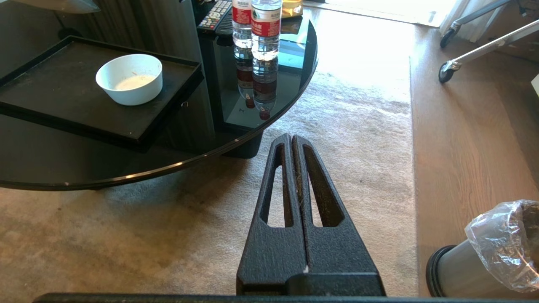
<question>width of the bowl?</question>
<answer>Just about 12.1cm.</answer>
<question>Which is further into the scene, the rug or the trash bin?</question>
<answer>The rug lies farther out.</answer>
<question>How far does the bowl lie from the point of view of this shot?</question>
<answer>About 56.7cm.</answer>
